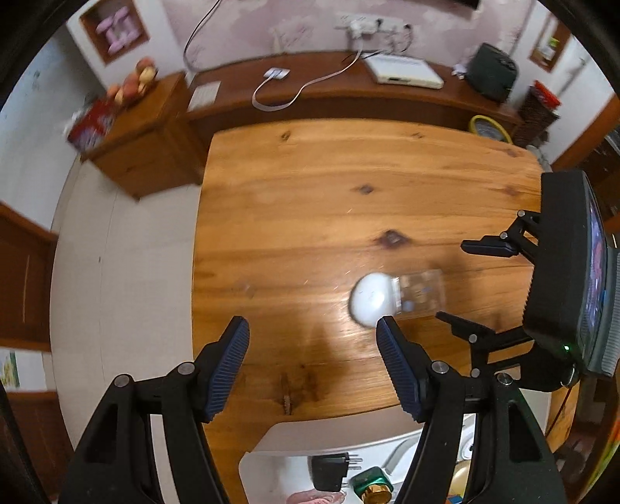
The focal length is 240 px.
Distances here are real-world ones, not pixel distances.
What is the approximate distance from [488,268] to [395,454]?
253 mm

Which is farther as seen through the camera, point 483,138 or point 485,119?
point 485,119

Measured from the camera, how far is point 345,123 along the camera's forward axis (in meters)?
0.309

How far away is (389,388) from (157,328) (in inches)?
39.53

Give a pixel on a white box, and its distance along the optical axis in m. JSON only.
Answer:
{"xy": [405, 70], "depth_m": 0.728}

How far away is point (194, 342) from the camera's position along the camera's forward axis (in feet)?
0.754

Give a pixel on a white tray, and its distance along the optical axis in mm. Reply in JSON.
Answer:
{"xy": [271, 446], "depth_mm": 138}

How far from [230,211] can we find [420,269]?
23.1cm

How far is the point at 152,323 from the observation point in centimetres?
86.5

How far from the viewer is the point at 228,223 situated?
10.51 inches

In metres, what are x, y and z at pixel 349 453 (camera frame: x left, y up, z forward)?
(-0.041, -0.208, 0.191)

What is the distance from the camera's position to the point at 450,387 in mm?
63

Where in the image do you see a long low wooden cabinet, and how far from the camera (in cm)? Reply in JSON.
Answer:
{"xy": [310, 97], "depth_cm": 75.8}

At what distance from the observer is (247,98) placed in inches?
28.80

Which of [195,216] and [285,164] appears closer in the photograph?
[285,164]

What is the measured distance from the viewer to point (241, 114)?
80.1cm

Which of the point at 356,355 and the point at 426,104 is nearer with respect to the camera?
the point at 356,355

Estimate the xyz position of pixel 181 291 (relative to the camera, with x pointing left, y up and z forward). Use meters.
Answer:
(0.549, -0.135, 0.905)

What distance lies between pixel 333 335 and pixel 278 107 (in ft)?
2.714

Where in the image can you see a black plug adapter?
(329, 471)

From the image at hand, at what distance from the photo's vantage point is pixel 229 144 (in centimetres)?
30.1
